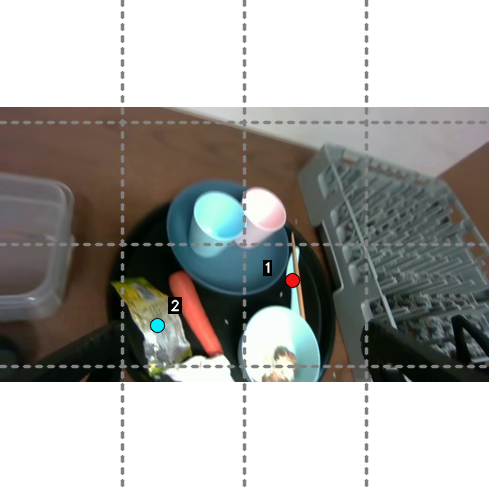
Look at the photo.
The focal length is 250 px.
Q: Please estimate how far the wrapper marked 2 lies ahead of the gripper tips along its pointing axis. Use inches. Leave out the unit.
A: 5.8
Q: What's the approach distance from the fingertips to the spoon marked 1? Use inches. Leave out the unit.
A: 11.7
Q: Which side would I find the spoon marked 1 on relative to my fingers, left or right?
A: right
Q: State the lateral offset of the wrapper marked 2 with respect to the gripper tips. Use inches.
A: left: 4.1
